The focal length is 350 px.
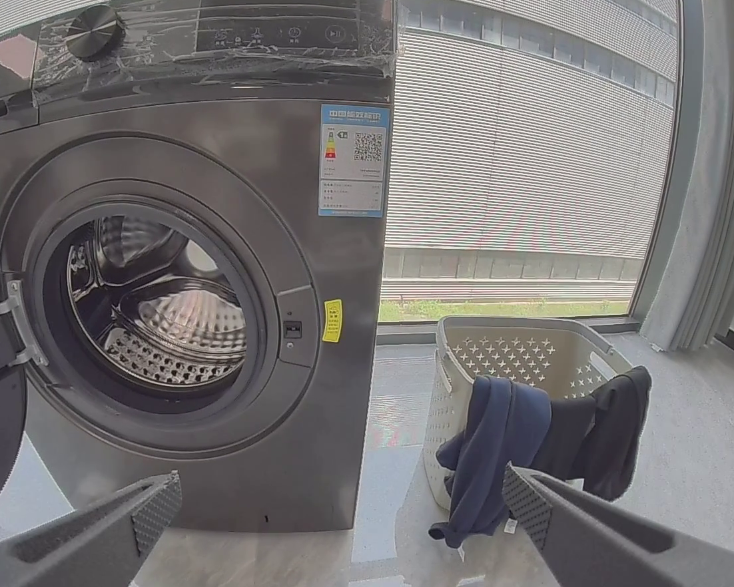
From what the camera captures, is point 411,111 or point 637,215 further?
point 637,215

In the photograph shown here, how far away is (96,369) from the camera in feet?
1.406

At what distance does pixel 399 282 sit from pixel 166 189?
1.031 m

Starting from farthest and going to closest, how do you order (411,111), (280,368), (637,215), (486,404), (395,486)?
(637,215), (411,111), (395,486), (486,404), (280,368)

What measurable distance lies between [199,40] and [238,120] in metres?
0.087

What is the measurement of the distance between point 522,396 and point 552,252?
42.60 inches

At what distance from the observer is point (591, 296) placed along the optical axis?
59.93 inches

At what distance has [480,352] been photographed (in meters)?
0.770

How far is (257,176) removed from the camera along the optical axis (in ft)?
1.057

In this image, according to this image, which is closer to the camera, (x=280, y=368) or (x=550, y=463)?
(x=280, y=368)

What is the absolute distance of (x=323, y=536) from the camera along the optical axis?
583mm

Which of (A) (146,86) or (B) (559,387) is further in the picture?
(B) (559,387)

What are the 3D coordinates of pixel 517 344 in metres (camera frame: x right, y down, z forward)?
(0.351, 0.116, 0.769)

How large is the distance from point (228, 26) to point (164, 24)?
6.5 centimetres

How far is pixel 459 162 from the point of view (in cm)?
114.6

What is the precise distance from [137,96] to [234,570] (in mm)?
738

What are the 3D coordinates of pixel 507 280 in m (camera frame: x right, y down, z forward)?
(0.581, -0.055, 1.383)

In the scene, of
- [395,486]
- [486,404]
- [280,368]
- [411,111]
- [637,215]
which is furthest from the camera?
[637,215]

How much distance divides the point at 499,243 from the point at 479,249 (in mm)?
85

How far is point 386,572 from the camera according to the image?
0.527m

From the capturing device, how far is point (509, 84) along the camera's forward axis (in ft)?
3.501

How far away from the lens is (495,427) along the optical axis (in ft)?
1.588

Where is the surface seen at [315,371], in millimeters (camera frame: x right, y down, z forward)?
(-64, 98, 423)
